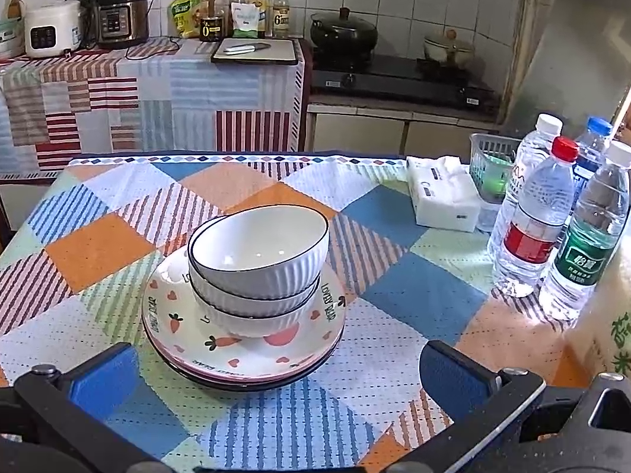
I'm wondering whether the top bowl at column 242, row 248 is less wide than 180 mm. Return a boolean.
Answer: True
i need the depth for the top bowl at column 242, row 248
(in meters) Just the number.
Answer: 0.409
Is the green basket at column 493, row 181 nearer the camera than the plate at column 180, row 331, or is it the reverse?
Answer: plate
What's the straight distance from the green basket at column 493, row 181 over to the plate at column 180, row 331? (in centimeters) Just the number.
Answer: 46.0
